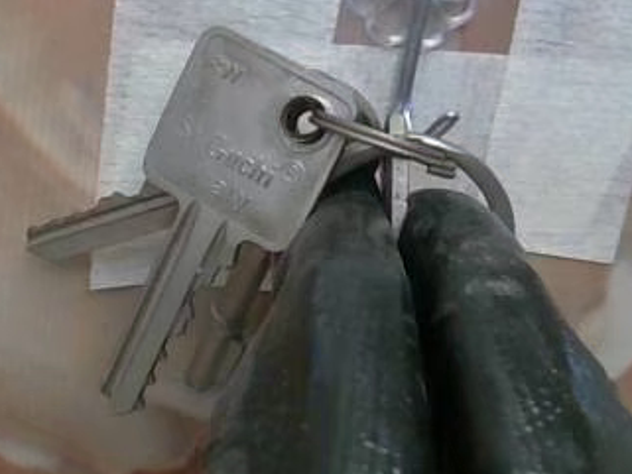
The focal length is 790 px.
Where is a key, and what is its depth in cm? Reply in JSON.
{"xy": [235, 148], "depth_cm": 10.3}
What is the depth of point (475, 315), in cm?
6.8
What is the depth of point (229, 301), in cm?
11.9
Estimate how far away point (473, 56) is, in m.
0.130
